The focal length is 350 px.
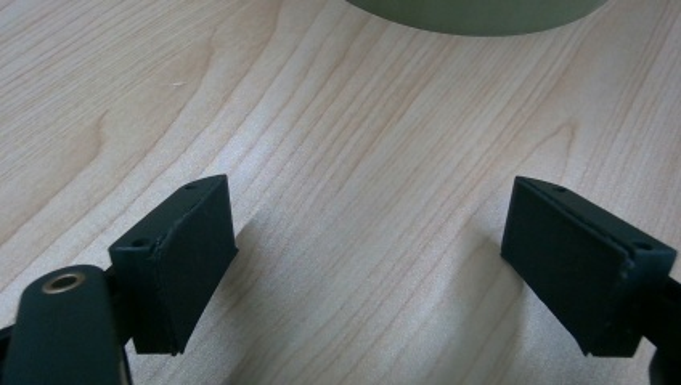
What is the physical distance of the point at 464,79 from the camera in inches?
5.14

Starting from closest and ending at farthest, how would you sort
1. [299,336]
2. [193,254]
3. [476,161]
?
[193,254] → [299,336] → [476,161]

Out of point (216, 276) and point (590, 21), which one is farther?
point (590, 21)

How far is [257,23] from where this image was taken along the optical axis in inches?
5.64

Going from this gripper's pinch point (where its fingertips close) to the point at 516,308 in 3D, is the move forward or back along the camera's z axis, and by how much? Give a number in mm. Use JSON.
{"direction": "back", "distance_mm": 18}

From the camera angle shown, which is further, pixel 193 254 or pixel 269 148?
pixel 269 148

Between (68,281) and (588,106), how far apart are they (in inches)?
6.29

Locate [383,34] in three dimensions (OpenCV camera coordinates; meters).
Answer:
(0.017, -0.064, 0.141)

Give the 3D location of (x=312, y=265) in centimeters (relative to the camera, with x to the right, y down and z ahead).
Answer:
(-0.8, 2.1, 10.0)

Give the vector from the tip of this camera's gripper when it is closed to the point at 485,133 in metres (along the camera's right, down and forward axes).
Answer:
(0.041, -0.028, 0.007)

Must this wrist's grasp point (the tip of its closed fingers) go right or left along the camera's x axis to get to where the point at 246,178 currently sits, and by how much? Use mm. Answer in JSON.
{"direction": "left", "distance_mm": 40}

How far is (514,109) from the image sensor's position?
0.409ft

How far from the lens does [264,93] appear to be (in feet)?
0.417

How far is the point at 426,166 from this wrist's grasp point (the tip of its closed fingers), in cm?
2.5

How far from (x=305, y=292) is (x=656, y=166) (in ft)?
0.399

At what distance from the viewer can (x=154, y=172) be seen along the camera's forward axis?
4.46 inches

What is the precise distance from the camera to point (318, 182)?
112 millimetres

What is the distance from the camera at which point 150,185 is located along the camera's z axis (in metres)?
0.111

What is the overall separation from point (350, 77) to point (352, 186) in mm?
46

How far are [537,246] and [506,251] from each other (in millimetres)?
21

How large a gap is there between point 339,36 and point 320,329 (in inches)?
4.34

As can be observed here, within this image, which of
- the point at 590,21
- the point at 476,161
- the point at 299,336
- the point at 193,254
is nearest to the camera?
the point at 193,254

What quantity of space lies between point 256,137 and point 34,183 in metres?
0.072

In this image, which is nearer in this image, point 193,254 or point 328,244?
point 193,254

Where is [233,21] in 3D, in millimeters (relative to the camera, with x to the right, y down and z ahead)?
(-44, -71, 144)

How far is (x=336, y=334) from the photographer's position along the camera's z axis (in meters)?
0.093

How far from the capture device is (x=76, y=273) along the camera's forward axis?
62mm
